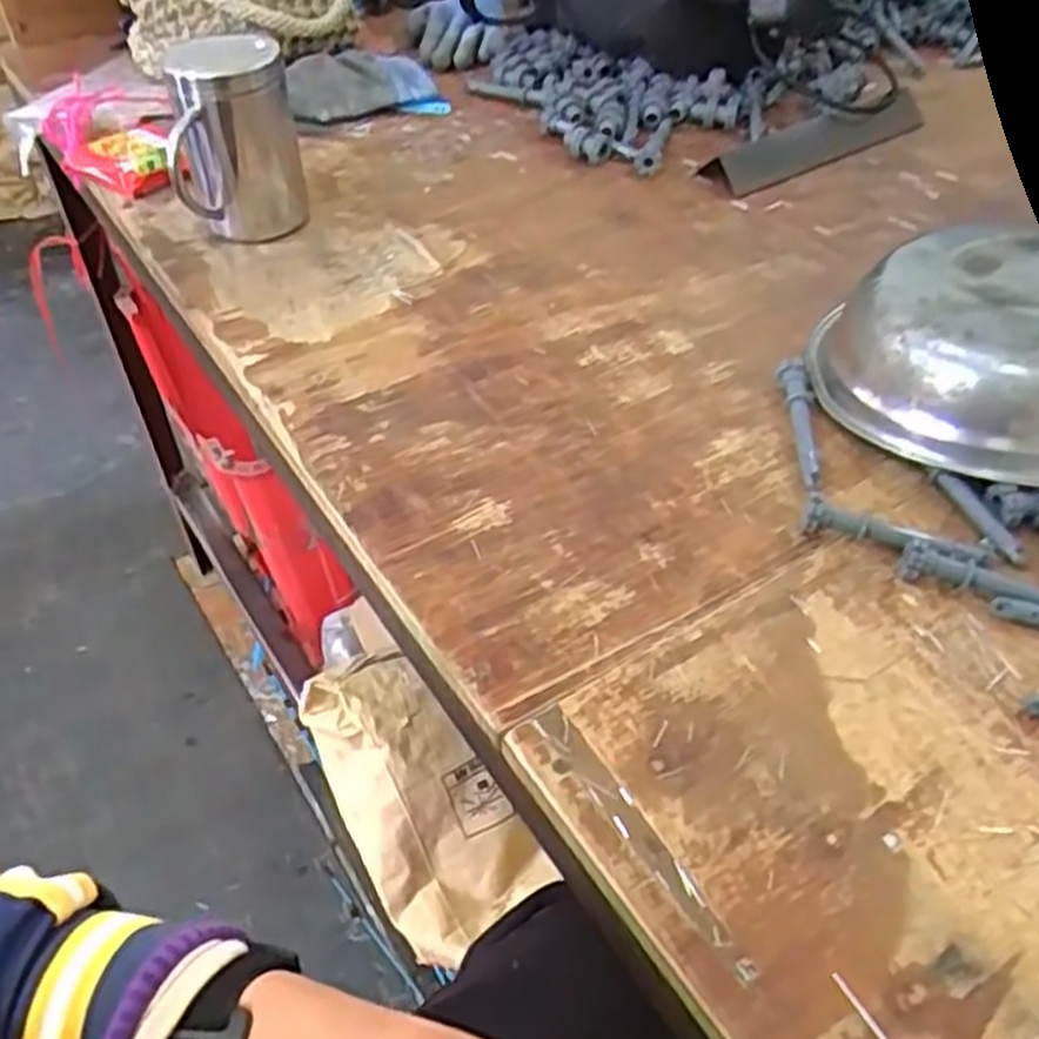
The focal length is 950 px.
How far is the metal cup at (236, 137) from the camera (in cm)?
66.7
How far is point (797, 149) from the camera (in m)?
0.79
